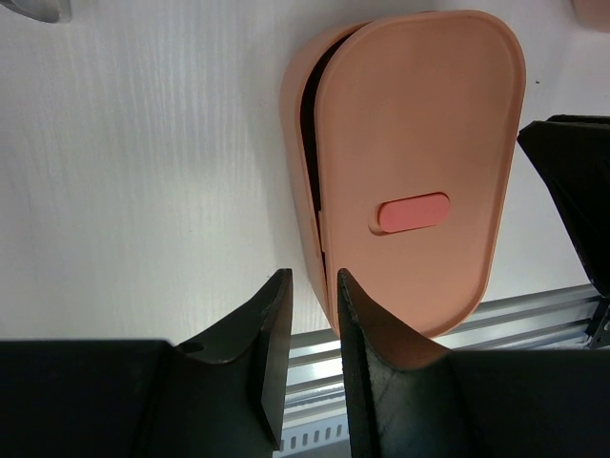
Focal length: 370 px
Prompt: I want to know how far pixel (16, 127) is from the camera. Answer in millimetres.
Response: Roughly 168 mm.

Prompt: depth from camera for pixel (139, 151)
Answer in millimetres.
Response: Somewhere near 189 mm.

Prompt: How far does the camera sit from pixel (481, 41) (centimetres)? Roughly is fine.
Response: About 16 cm.

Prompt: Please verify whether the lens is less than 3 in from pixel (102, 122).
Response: No.

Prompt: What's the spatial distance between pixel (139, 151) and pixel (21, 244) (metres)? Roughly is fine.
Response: I'd say 0.08 m.

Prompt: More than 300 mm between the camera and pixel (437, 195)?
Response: No.

